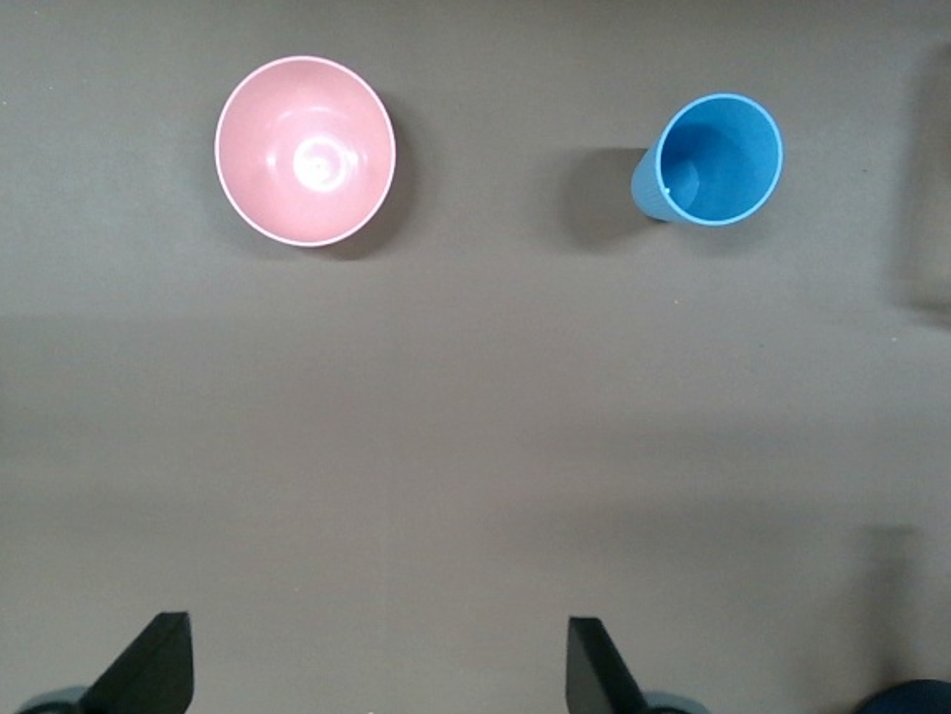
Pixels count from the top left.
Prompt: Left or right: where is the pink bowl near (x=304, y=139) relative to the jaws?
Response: Left.

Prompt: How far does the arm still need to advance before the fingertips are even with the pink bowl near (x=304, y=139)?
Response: 37.6 centimetres.

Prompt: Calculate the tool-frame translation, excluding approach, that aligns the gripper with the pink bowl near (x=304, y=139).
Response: 8.5 centimetres to the left, 22.6 centimetres up.

